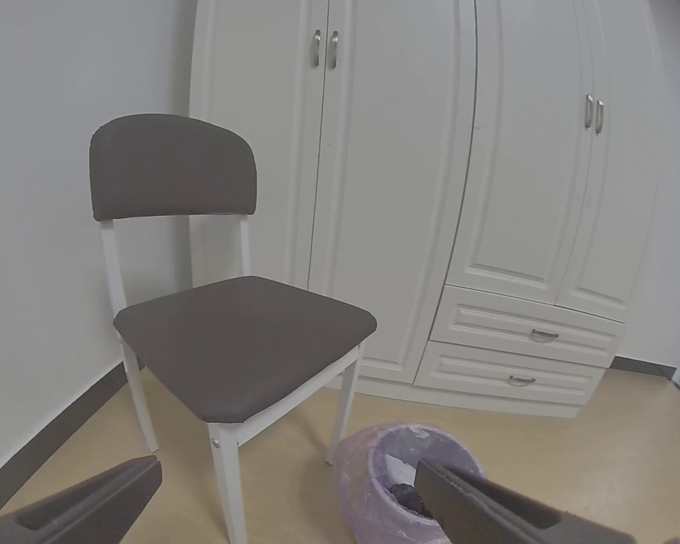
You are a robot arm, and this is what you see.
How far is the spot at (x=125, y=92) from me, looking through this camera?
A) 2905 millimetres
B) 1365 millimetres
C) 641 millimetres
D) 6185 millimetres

C

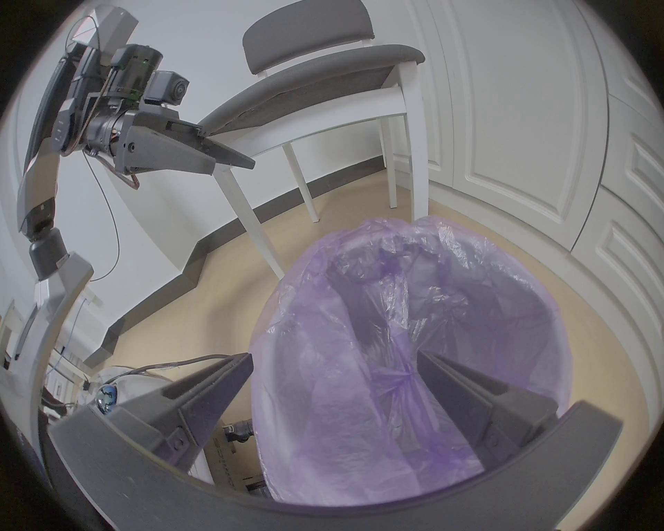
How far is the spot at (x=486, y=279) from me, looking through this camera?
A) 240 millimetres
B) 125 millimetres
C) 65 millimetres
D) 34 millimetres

B

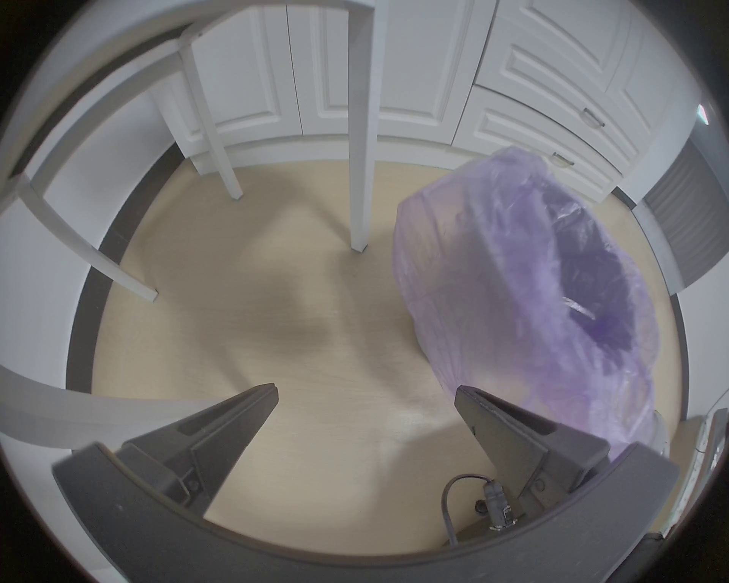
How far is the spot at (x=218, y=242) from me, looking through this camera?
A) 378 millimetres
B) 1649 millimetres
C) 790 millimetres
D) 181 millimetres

A

